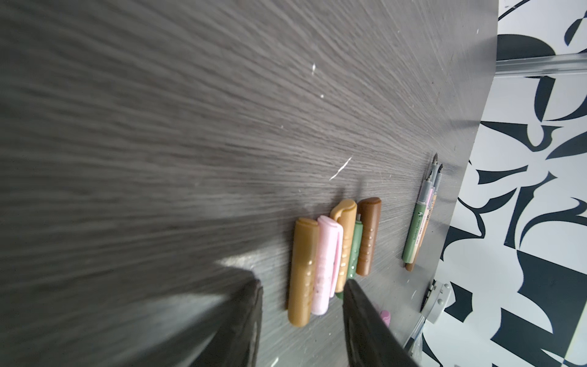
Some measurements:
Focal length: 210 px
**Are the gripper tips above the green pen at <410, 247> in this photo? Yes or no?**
no

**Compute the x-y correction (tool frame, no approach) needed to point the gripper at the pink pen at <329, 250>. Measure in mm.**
17 mm right; 0 mm up

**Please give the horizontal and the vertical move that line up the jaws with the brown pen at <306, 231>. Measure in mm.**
4 mm right; 21 mm up

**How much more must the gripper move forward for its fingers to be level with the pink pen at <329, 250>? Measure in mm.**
about 25 mm

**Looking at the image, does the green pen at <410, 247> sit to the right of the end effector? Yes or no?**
yes

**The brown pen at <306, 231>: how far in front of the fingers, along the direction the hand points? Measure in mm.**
about 16 mm

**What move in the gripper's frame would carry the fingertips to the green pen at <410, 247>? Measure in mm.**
152 mm right; 121 mm down; 146 mm forward

